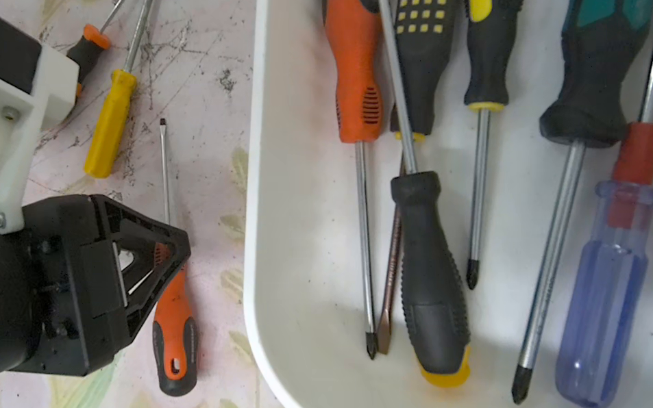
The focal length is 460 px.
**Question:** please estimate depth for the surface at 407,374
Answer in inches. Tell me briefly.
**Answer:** The camera is 9 inches from the surface at 407,374.

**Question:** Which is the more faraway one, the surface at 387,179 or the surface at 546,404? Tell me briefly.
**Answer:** The surface at 387,179 is the farther one.

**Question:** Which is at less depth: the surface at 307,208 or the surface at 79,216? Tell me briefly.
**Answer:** Going with the surface at 79,216.

